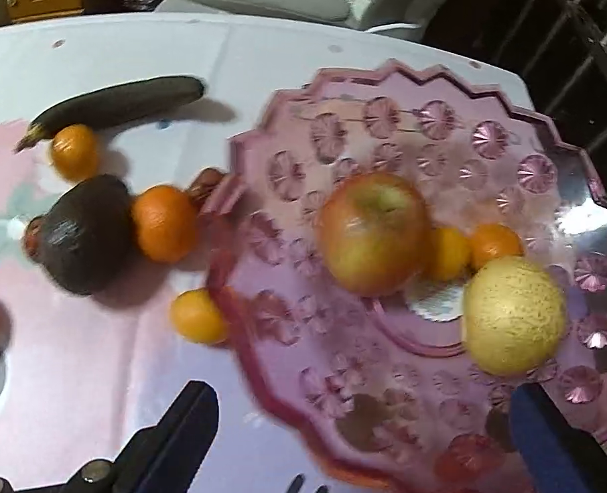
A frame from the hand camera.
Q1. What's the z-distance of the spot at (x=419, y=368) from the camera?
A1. 0.231 meters.

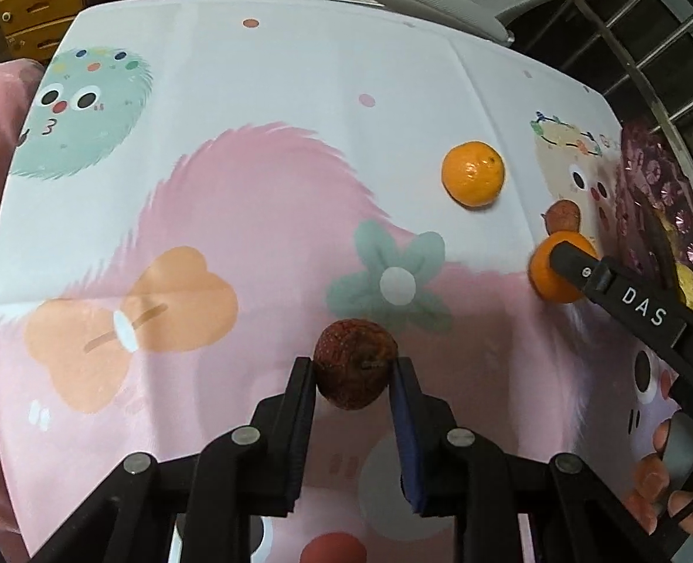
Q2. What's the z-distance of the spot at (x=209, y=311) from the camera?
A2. 0.159 meters.

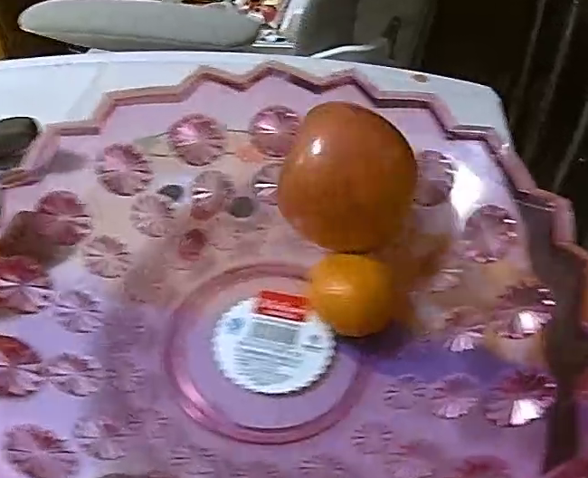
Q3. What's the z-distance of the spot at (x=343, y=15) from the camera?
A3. 0.544 meters.

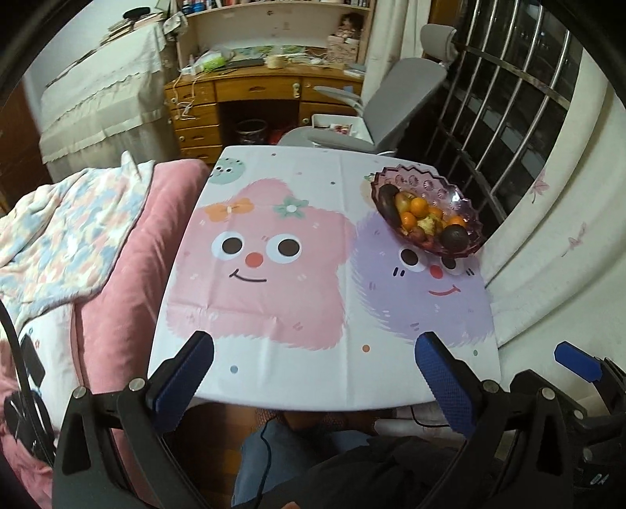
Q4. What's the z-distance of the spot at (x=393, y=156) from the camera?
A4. 0.792 meters.

